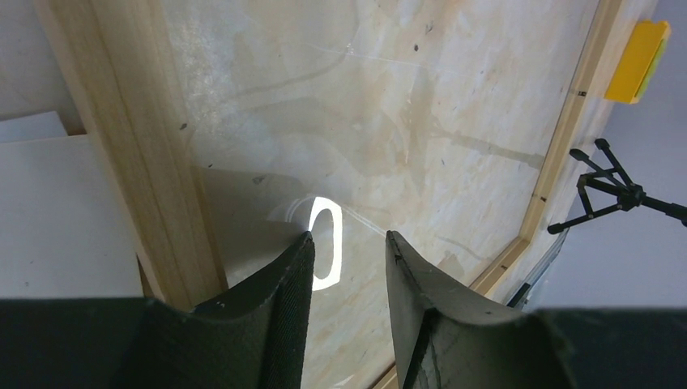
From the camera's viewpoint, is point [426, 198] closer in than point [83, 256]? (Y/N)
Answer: N
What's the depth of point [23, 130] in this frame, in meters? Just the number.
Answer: 0.071
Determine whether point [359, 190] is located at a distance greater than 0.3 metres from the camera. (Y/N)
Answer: N
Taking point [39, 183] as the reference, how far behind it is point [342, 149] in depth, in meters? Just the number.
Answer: 0.070
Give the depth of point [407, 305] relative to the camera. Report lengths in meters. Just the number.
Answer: 0.091
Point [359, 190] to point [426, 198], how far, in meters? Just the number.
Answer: 0.068
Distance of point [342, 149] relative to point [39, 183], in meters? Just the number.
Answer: 0.096
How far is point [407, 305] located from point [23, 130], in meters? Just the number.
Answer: 0.094
